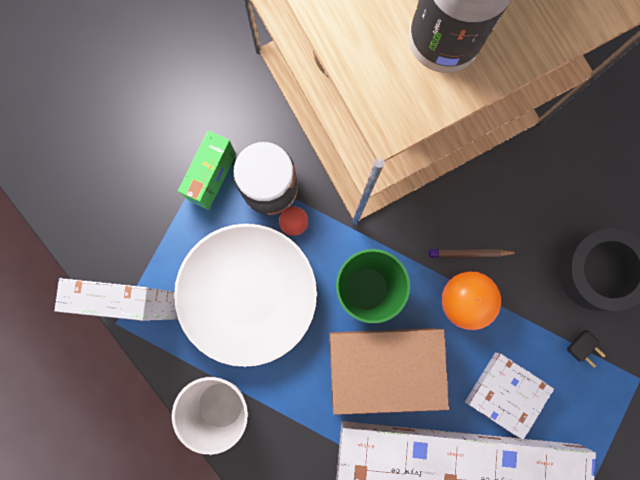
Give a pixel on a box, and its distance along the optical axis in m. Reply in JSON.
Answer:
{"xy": [388, 371], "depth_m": 0.821}

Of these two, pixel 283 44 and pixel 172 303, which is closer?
pixel 283 44

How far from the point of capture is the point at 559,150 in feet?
3.072

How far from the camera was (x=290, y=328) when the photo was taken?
88.4 centimetres

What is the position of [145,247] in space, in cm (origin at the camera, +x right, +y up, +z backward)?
(-24.2, -1.0, -91.9)

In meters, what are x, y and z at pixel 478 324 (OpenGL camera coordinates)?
(0.203, -0.108, -0.852)

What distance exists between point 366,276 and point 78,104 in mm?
474

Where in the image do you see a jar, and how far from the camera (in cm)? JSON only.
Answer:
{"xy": [266, 178], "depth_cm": 81.4}

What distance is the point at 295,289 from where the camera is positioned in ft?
2.946

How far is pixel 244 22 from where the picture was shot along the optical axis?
955mm

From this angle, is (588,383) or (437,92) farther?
(588,383)

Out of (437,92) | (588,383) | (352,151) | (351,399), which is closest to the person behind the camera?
(437,92)

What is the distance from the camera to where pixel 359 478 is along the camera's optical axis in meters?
0.832

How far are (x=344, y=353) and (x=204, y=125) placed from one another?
0.377 metres

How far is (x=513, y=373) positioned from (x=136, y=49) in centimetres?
68.9

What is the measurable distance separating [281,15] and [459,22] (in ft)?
1.110

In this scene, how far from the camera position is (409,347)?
824 millimetres

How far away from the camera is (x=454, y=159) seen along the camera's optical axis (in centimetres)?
92.4

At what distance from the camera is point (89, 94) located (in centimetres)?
94.3
